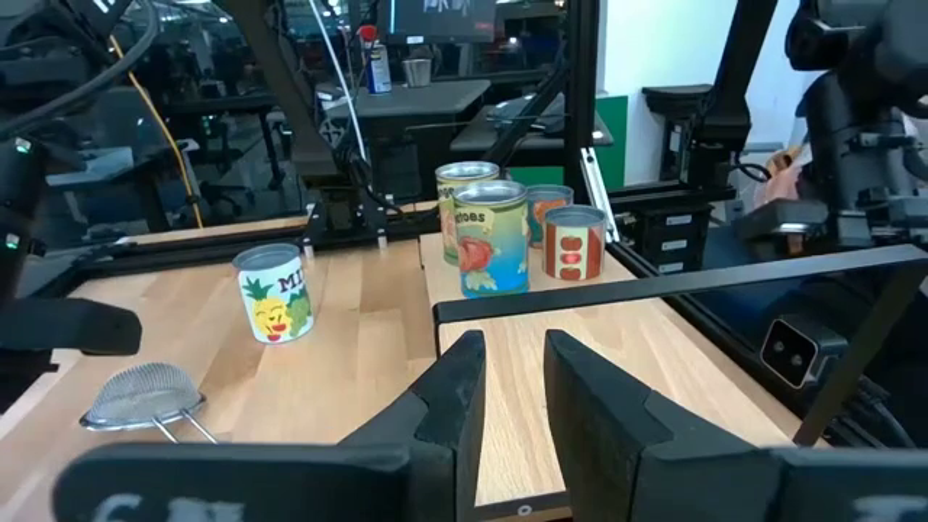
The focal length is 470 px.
To carry the pineapple can located at x=271, y=280 over to the green can located at x=490, y=205, should the arm head toward the right side of the frame?
=> Yes
A gripper sweeps horizontally across the image from the right edge to the left edge. Which does it pass first, the green can located at x=490, y=205 or the pineapple can located at x=271, y=280?
=> The green can
